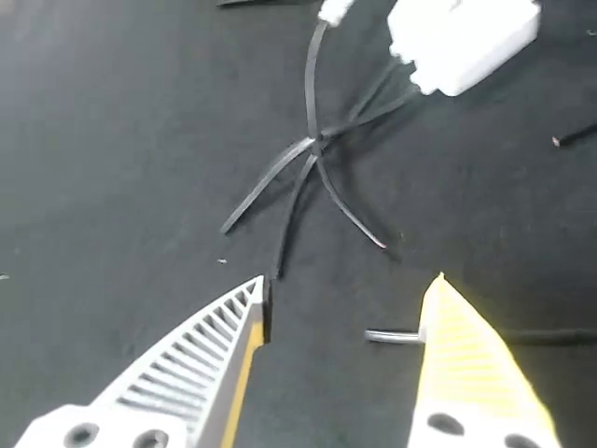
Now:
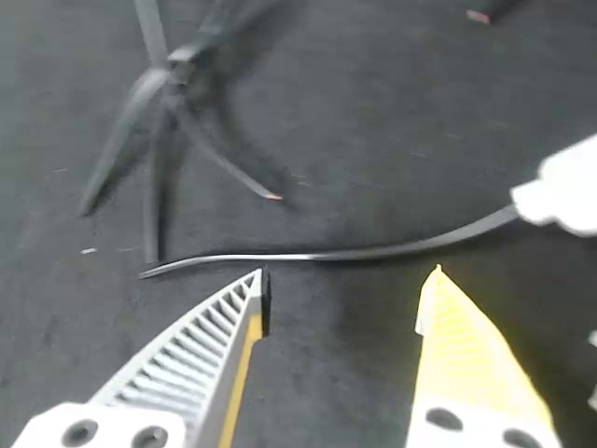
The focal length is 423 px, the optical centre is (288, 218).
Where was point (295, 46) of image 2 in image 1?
[412, 139]
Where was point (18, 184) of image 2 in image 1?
[173, 200]
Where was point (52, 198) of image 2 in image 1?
[200, 216]
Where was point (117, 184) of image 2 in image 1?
[254, 215]
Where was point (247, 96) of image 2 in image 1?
[368, 168]
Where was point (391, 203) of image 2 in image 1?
[473, 267]
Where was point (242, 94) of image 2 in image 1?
[364, 166]
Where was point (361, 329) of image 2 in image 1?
hidden
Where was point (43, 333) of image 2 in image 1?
[174, 317]
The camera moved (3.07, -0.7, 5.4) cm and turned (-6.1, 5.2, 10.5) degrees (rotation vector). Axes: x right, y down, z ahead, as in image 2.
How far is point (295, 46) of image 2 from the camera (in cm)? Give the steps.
In image 1: (412, 139)
Lens distortion: small
With the camera's turn undone = (412, 139) rotated by (6.1, -5.2, -10.5) degrees = (354, 75)
Disparity in x = 354 − 295 = 59 px
Pixels from centre = 354 − 288 = 66 px
Depth = (focal length × move right − pixels from centre × move ahead) / disparity = (423 × 3.07 − 66 × 5.4) / 59 = (1298.61 − 356.4) / 59 = 942.21 / 59 = 16.0 cm
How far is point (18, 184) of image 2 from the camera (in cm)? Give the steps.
In image 1: (173, 200)
Lens distortion: small
With the camera's turn undone = (173, 200) rotated by (6.1, -5.2, -10.5) degrees = (124, 179)
Disparity in x = 124 − 18 = 106 px
Pixels from centre = 124 − 288 = -164 px
Depth = (focal length × move right − pixels from centre × move ahead) / disparity = (423 × 3.07 − (-164) × 5.4) / 106 = (1298.61 − (-885.6)) / 106 = 2184.21 / 106 = 20.6 cm
